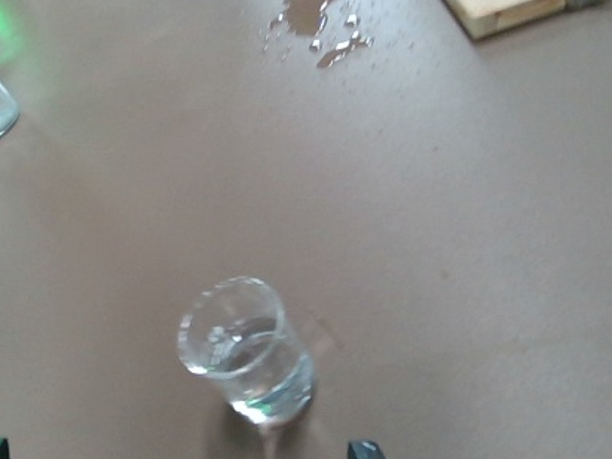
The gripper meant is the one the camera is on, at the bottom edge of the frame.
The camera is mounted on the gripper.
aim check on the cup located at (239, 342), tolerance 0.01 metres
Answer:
No.
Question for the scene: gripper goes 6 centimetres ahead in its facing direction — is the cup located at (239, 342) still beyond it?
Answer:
Yes.
